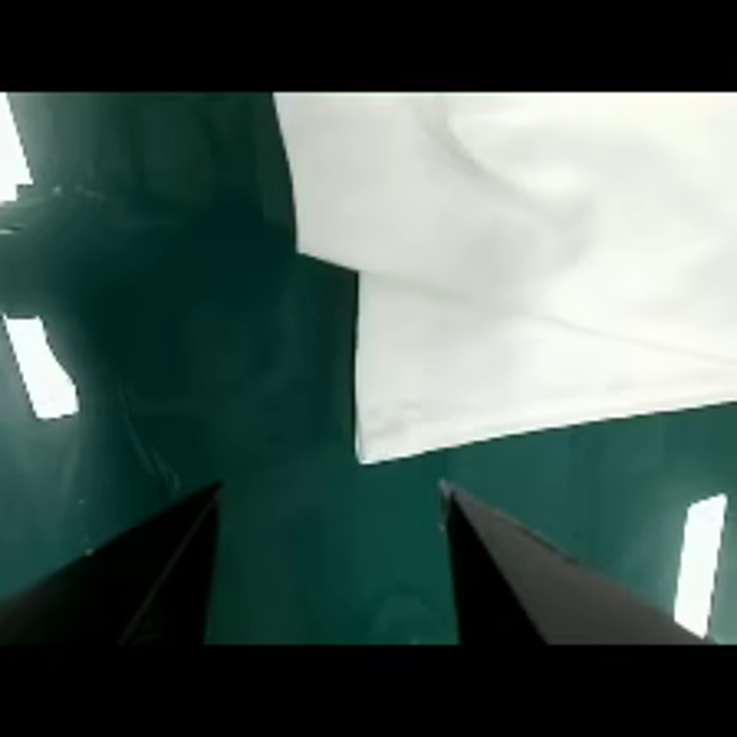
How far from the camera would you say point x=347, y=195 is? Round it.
~22 centimeters
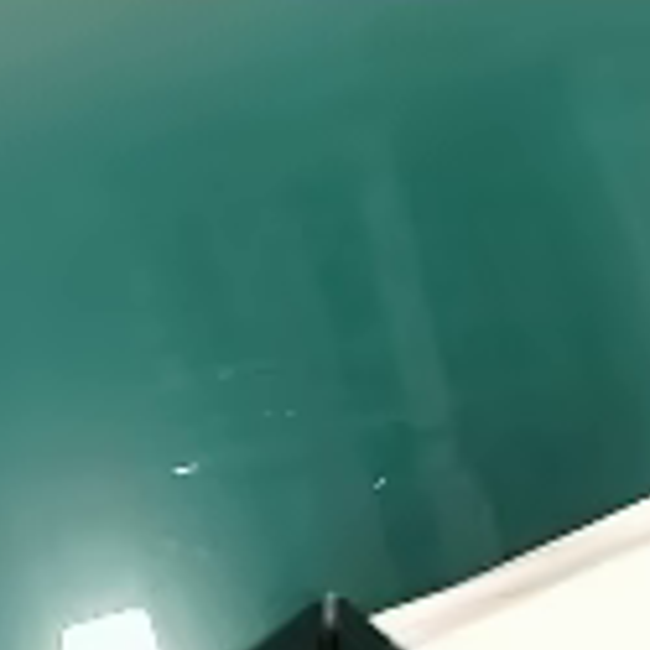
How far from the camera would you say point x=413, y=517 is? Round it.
~49 centimeters
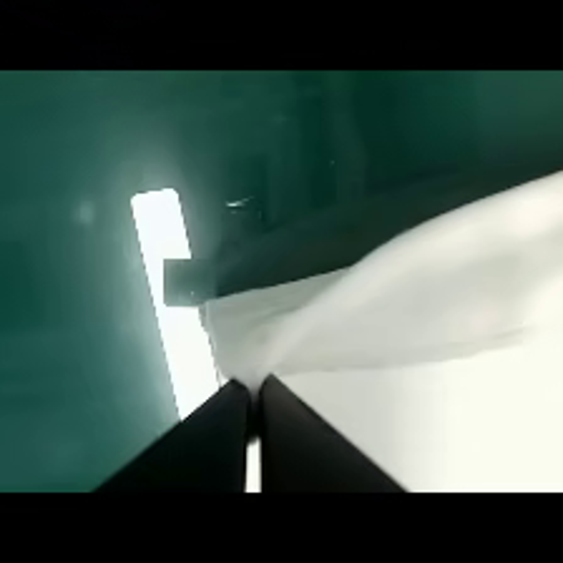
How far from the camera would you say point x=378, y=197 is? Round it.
~27 centimeters
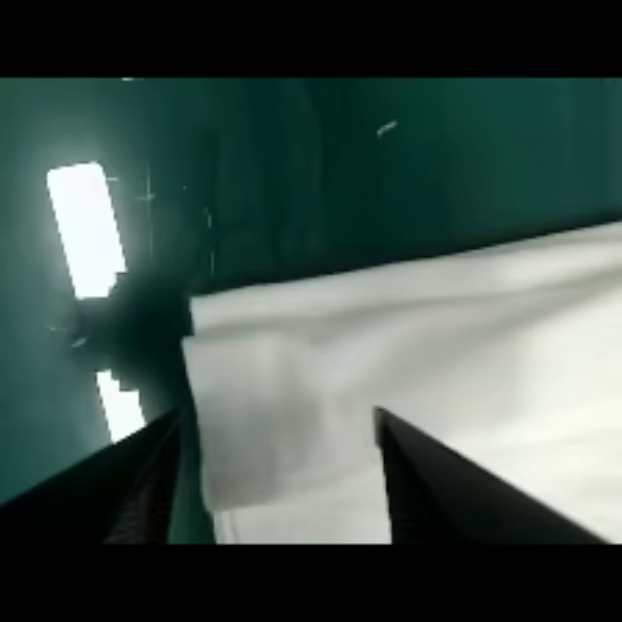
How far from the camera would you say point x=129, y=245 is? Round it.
~19 centimeters
